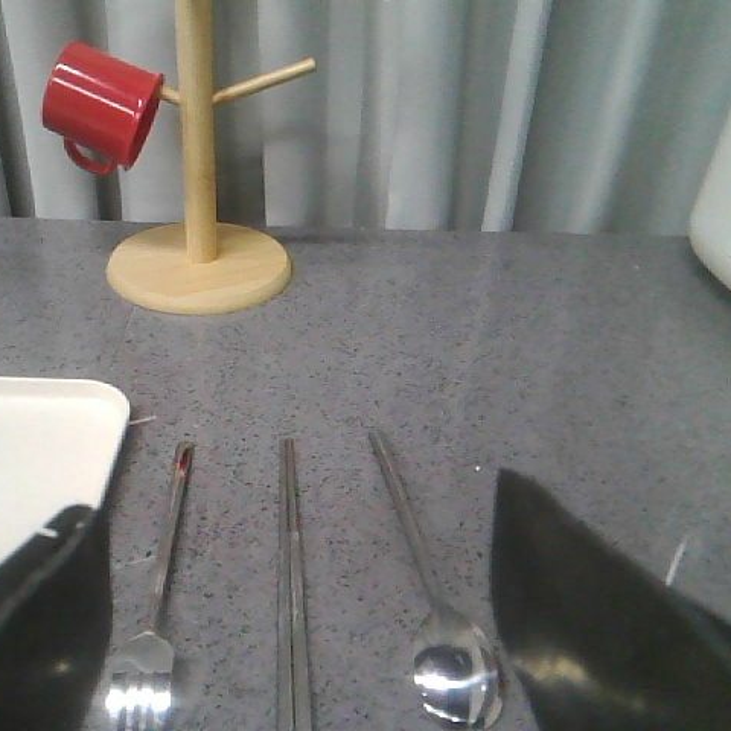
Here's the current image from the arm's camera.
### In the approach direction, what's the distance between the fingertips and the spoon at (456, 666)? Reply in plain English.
15.3 cm or so.

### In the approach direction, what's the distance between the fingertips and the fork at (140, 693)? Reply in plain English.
13.4 cm or so.

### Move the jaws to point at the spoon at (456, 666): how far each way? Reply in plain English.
Shift it 6.5 cm to the right and 16.6 cm down.

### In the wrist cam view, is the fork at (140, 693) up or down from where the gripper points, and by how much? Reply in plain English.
Looks like 16.3 cm down.

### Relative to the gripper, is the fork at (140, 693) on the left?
Yes.

